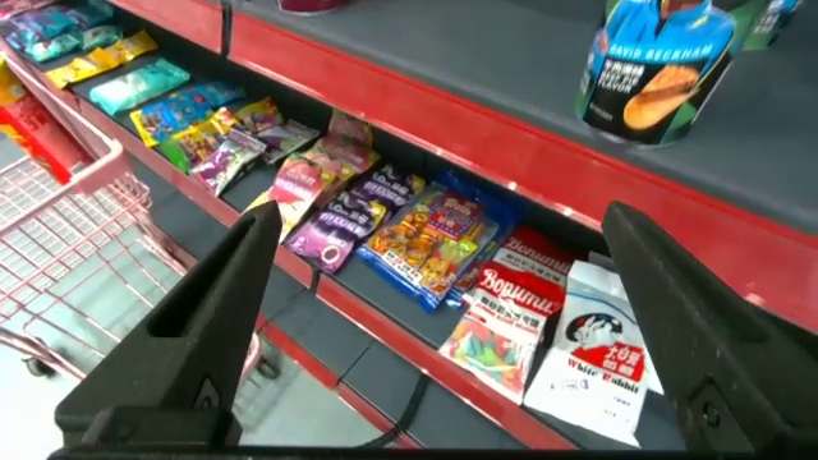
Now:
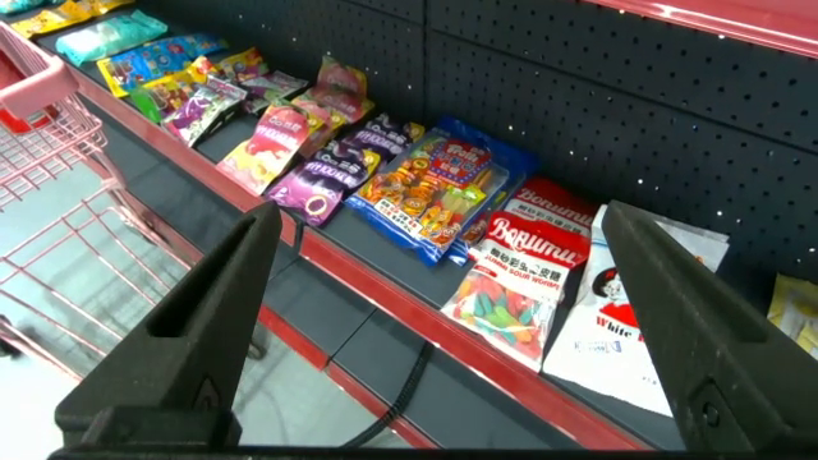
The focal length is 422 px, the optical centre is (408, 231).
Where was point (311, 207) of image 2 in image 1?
[326, 256]
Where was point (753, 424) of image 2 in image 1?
on the gripper
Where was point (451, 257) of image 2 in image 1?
[448, 301]
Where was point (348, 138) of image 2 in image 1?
[357, 189]
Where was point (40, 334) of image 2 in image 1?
[72, 355]
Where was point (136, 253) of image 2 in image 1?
[157, 278]
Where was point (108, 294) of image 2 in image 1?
[132, 316]
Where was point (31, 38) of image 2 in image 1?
[67, 87]
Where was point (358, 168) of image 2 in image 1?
[366, 218]
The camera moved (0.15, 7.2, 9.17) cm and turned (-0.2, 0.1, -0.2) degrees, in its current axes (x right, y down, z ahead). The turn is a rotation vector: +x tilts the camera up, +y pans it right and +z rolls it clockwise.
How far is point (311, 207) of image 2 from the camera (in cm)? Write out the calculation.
Same point in image 1: (326, 256)
Lens distortion: small
Without the rotation = (326, 256) rotated by (0.2, -0.1, 0.2) degrees = (325, 254)
Disparity in y = 254 - 207 = 47 px
Pixels from centre = 254 - 231 = 23 px
Depth = (focal length × move down - pixels from centre × move ahead) / disparity = (422 × 7.2 - 23 × 9.17) / 47 = (3038.4 - 210.91) / 47 = 2827.49 / 47 = 60.2 cm
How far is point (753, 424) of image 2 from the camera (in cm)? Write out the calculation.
Same point in image 1: it moves with the camera, so can't triangulate
Depth ≈ 6.8 cm
